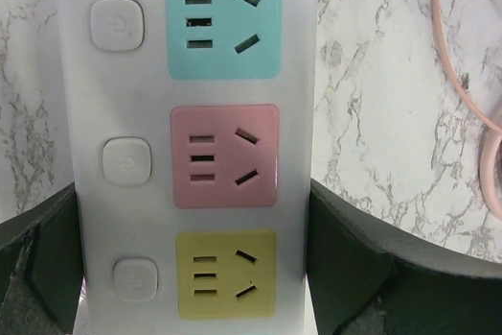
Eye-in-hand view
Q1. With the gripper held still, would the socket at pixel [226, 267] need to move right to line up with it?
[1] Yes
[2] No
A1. 2

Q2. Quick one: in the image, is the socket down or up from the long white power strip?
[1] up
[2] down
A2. 2

